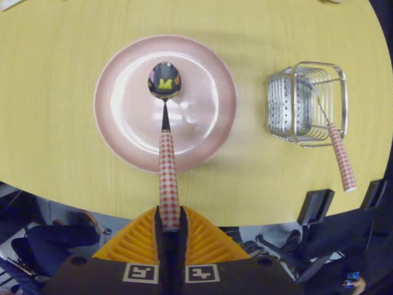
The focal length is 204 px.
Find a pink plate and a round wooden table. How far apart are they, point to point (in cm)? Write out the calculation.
Pink plate: at (122, 137), depth ~ 29.3 cm
Round wooden table: at (40, 81), depth ~ 30.8 cm
Offset in the image plane ~ 20.8 cm
Depth offset = 30.8 - 29.3 = 1.5 cm
Straight-line distance = sqrt(offset in the image plane**2 + depth offset**2) = sqrt(20.8**2 + 1.5**2) = 20.9 cm
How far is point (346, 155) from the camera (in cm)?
15.2
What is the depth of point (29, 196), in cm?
126.5
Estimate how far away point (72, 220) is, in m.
1.305
